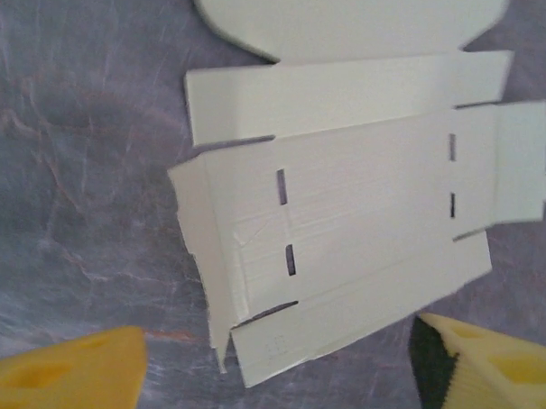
Of the surface at (435,79) and the surface at (440,397), the more remote from the camera is the surface at (435,79).
Of the two, the surface at (432,159) and the surface at (176,174), the one nearest the camera is the surface at (176,174).
Of the surface at (51,79) and the surface at (477,233), the one farther from the camera is the surface at (477,233).
From the lens, the surface at (516,217) is about 32 centimetres away.
